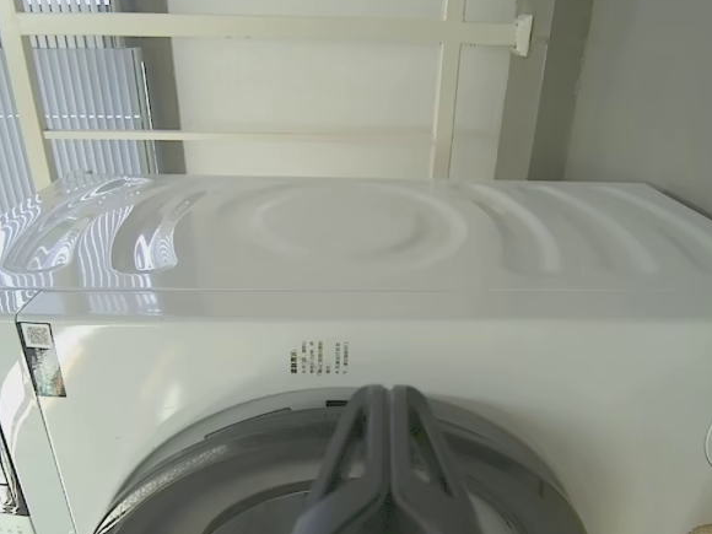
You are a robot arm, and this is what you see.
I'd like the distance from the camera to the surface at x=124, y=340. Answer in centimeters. 44.2 cm
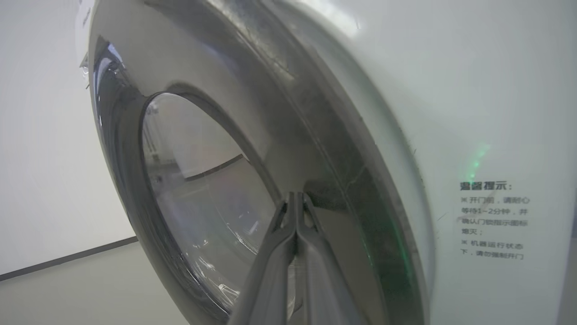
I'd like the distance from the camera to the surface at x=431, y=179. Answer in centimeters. 9.6 cm
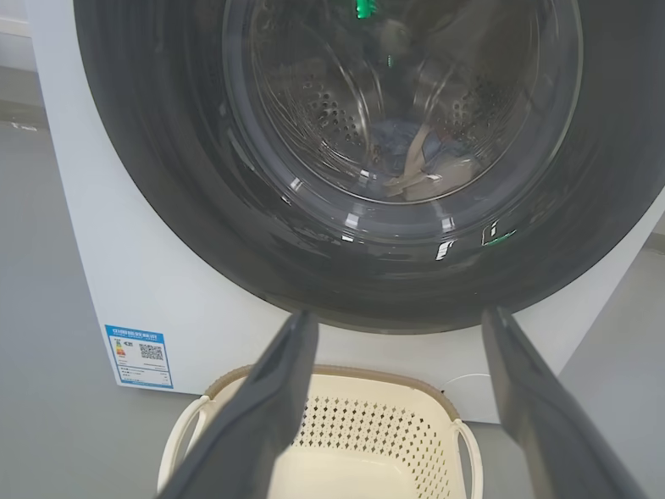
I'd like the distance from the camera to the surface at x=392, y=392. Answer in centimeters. 49.6 cm
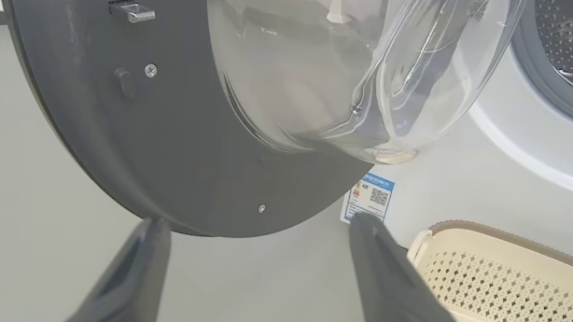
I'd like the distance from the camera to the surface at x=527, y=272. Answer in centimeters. 60.4 cm
